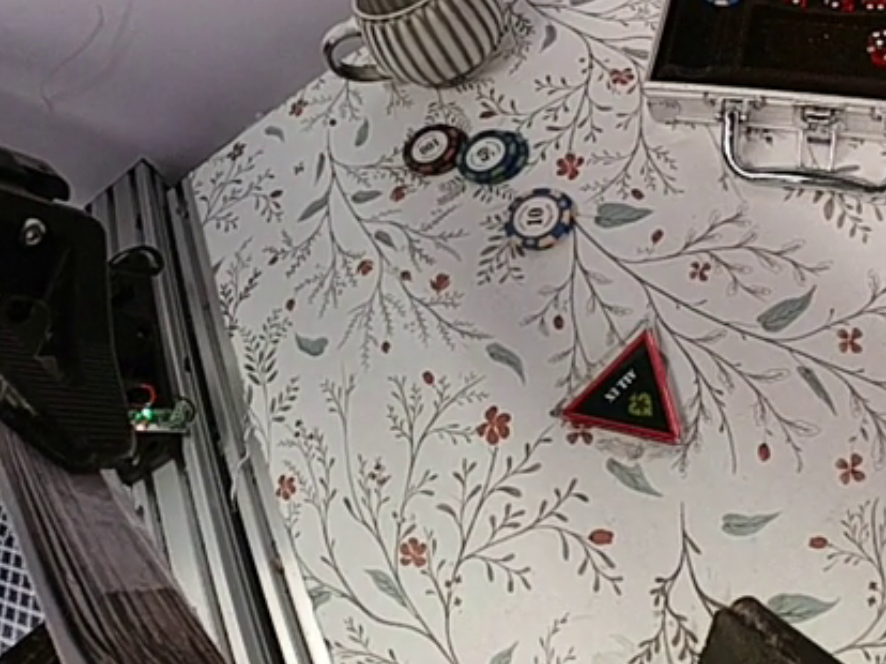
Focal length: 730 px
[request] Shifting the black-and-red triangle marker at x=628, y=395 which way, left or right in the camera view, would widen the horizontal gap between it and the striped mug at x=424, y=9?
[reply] right
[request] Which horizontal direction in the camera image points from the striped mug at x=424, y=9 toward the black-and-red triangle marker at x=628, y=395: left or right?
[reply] right
